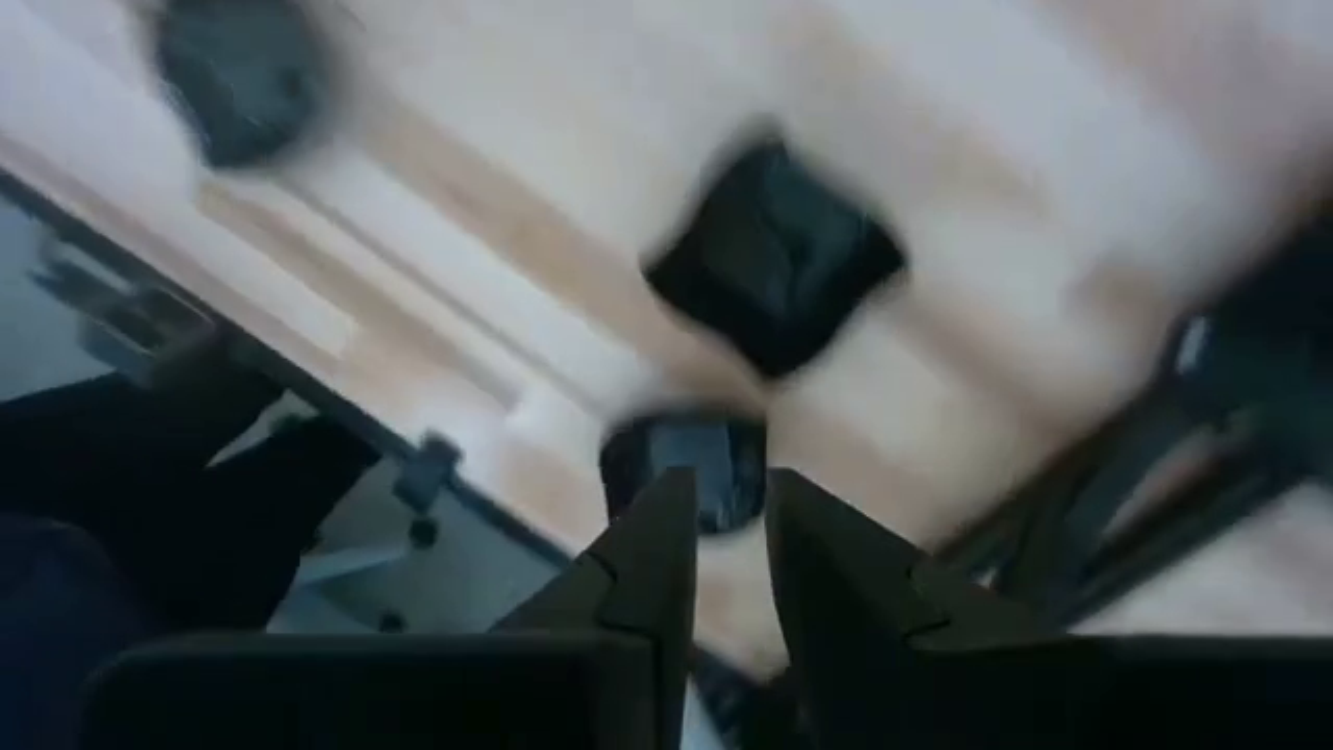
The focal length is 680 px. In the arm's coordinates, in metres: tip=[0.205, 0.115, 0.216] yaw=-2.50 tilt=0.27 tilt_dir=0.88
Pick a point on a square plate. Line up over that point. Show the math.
Square plate: at (775, 255)
Going straight down, the gripper lands at: (815, 232)
Error right in the image ≈ -0.016 m
Error up in the image ≈ -0.009 m
Image right, in the arm's axes = (cos(yaw), sin(yaw)) = (cos(-2.50), sin(-2.50)) = (-0.801, -0.598)
Image up, in the arm's axes = (-sin(yaw), cos(yaw)) = (0.598, -0.801)
Move = error right * image right + error up * image up = -0.016 * (-0.801, -0.598) + (-0.009) * (0.598, -0.801) = (0.007, 0.017) m
New position = tip + move = (0.205, 0.115) + (0.007, 0.017) = (0.212, 0.132) m
Distance to move = sqrt(0.007^2 + 0.017^2) = 0.018 m
Lined up before moving (within 0.02 m)? 0.018 < 0.02, so yes
